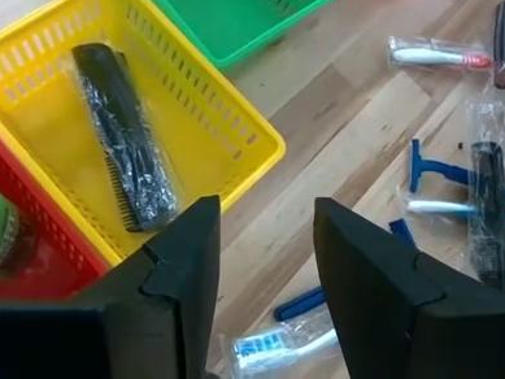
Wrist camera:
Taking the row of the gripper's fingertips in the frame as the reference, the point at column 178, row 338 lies below it.
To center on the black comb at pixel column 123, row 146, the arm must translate left.
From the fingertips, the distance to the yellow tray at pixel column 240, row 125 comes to 6.0 inches.
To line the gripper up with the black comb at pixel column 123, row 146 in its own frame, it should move 3.0 inches to the left and 1.3 inches down.
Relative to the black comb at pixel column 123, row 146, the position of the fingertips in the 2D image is lower.
